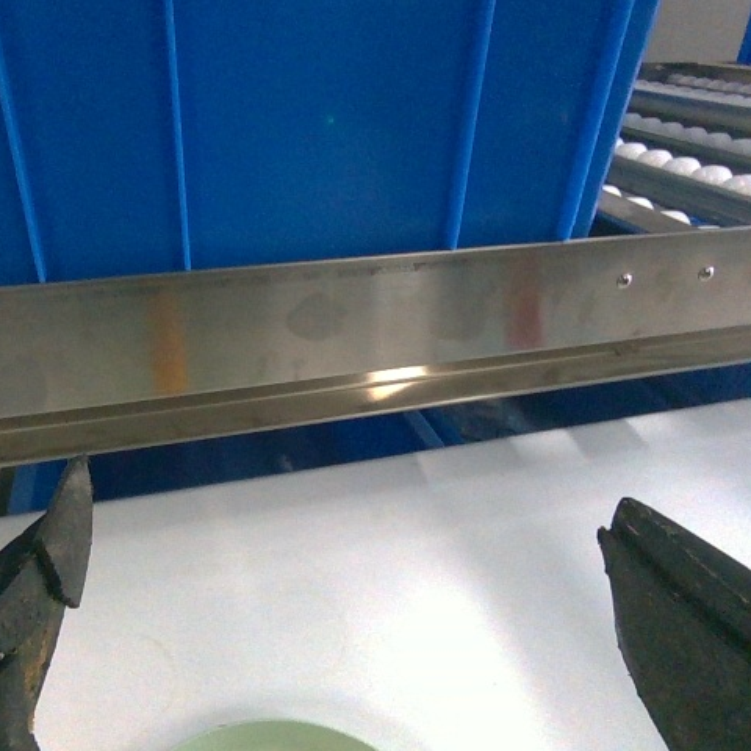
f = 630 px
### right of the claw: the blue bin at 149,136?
No

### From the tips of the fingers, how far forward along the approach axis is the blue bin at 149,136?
20.8 cm

